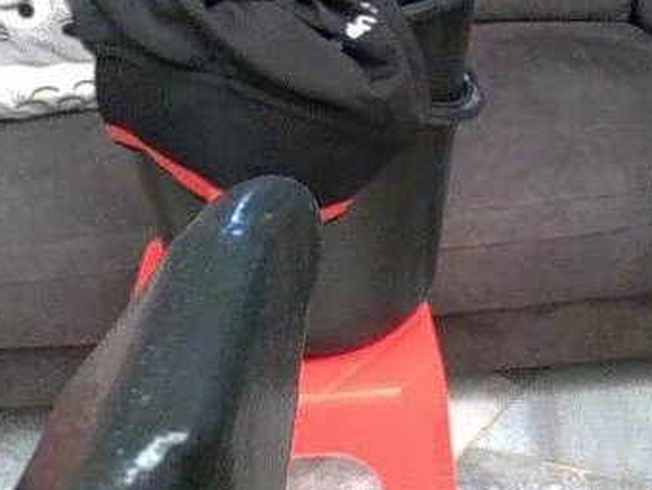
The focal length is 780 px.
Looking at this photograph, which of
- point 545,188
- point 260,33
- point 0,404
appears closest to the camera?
point 260,33

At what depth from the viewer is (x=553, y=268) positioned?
91.3 centimetres

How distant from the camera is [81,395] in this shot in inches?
2.55

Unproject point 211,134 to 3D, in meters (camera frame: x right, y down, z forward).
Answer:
(-0.064, -0.063, 0.443)

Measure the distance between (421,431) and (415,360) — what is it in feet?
0.180

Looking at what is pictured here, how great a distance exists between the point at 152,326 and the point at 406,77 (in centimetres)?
36.4

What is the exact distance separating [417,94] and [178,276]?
0.372 m

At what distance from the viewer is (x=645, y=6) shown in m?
1.209

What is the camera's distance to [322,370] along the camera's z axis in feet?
2.011

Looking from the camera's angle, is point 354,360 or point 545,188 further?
point 545,188

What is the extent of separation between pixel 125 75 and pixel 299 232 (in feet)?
1.345

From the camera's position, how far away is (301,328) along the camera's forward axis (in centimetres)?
9.0

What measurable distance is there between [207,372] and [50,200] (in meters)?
0.891

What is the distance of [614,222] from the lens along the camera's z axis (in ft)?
2.887

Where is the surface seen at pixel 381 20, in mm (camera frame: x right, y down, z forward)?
(30, -121, 412)

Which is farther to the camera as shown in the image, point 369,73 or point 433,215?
point 433,215

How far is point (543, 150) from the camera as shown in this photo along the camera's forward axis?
2.928ft

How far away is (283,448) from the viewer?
8.3cm

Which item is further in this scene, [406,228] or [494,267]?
[494,267]

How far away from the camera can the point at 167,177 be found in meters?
0.508

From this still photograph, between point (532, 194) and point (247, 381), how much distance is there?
0.849 m

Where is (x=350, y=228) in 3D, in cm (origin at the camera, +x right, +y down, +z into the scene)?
(1.7, -1.1, 50.1)

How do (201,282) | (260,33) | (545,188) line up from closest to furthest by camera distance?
(201,282) → (260,33) → (545,188)
